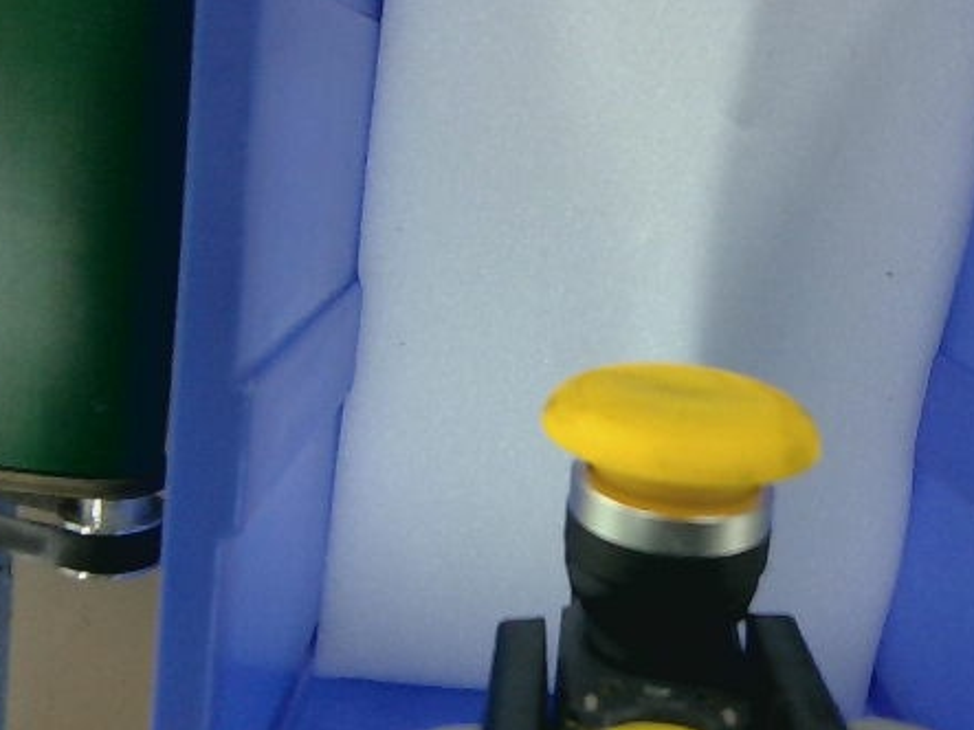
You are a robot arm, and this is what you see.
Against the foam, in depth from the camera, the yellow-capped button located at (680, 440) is closer.
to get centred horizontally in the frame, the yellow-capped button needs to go left.
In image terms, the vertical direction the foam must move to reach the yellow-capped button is down.
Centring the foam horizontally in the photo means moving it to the left.
